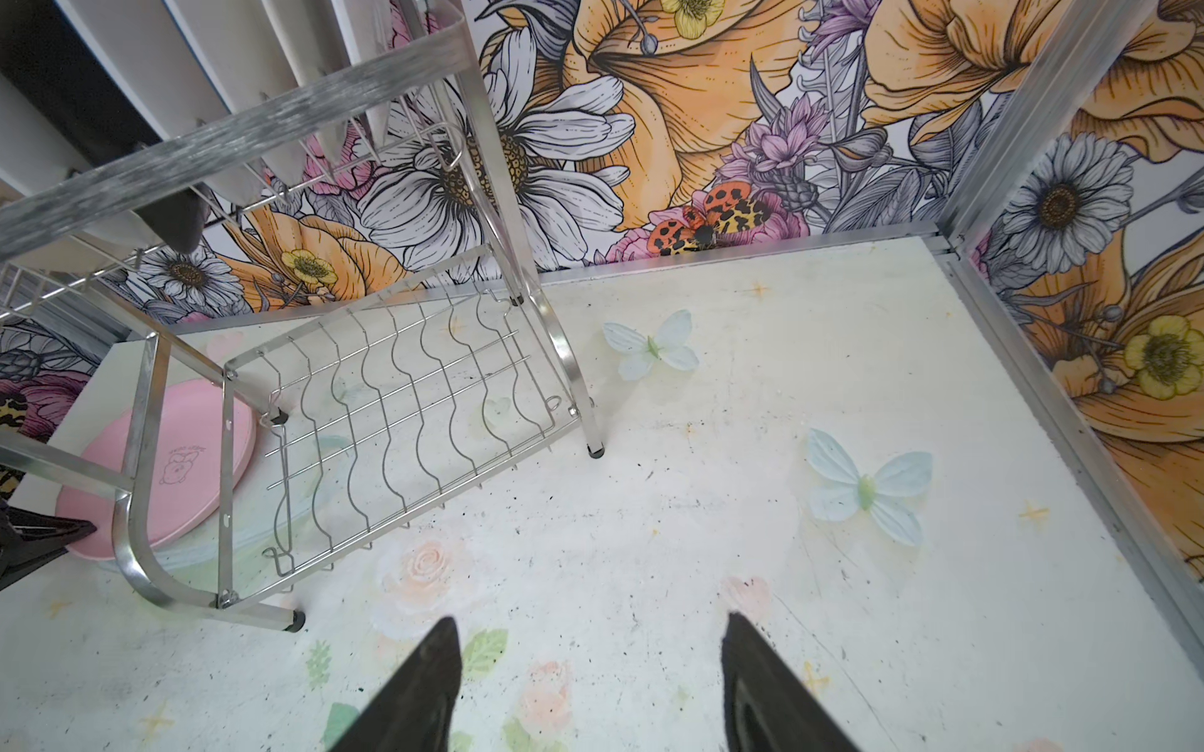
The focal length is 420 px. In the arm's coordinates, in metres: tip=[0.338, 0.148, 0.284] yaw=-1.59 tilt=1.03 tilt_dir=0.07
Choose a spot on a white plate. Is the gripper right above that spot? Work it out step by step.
White plate: pixel (132, 35)
Going straight down, the gripper lands at: (638, 665)
Gap right in the image ≈ -0.131 m
Gap up in the image ≈ 0.155 m
Image right, in the arm's axes = (cos(yaw), sin(yaw)) = (cos(-1.59), sin(-1.59)) = (-0.019, -1.000)
Image up, in the arm's axes = (-sin(yaw), cos(yaw)) = (1.000, -0.019)
Move = gap right × image right + gap up × image up = -0.131 × (-0.019, -1.000) + 0.155 × (1.000, -0.019) = (0.157, 0.128) m
Target = tip + move = (0.338, 0.148) + (0.157, 0.128) = (0.495, 0.276) m
Length of the move = √(0.157² + 0.128²) = 0.203 m
Lined up (within 0.02 m)? 0.203 ≥ 0.02, so no
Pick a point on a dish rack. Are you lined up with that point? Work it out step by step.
Dish rack: pixel (403, 400)
Going straight down, the gripper lands at: (638, 665)
Gap right in the image ≈ -0.253 m
Gap up in the image ≈ 0.249 m
Image right, in the arm's axes = (cos(yaw), sin(yaw)) = (cos(-1.59), sin(-1.59)) = (-0.019, -1.000)
Image up, in the arm's axes = (-sin(yaw), cos(yaw)) = (1.000, -0.019)
Move = gap right × image right + gap up × image up = -0.253 × (-0.019, -1.000) + 0.249 × (1.000, -0.019) = (0.254, 0.248) m
Target = tip + move = (0.338, 0.148) + (0.254, 0.248) = (0.592, 0.396) m
Length of the move = √(0.254² + 0.248²) = 0.355 m
Lined up (within 0.02 m)? 0.355 ≥ 0.02, so no
